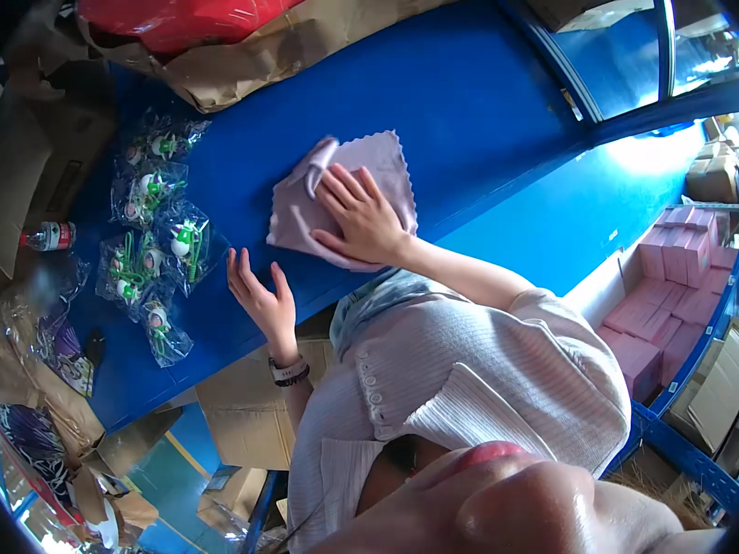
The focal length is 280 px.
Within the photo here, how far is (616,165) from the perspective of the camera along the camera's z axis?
1.512 m

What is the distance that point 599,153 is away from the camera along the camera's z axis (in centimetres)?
152.4

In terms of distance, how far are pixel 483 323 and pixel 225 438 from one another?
934 millimetres

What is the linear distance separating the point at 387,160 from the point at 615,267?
2.137 meters

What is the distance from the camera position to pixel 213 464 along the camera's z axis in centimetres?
157.3

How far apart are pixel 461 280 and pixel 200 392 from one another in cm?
85.3

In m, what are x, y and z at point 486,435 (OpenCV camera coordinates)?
(0.077, 0.106, 0.156)

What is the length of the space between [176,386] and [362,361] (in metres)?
0.424

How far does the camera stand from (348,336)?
47.5 centimetres

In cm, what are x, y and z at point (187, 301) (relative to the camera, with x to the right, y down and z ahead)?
(-30.1, 4.1, 39.8)

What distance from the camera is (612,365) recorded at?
0.522 ft

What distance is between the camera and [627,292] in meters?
1.548

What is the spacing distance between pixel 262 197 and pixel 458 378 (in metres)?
0.376

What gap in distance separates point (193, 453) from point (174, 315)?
1.912m

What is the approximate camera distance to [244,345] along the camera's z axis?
0.411 metres

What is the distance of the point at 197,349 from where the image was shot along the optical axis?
0.412 metres

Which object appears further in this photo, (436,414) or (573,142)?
(573,142)

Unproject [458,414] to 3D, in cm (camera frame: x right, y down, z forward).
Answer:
(6.3, 9.7, 17.7)

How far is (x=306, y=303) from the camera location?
414 millimetres

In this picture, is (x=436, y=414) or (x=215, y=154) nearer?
(x=436, y=414)
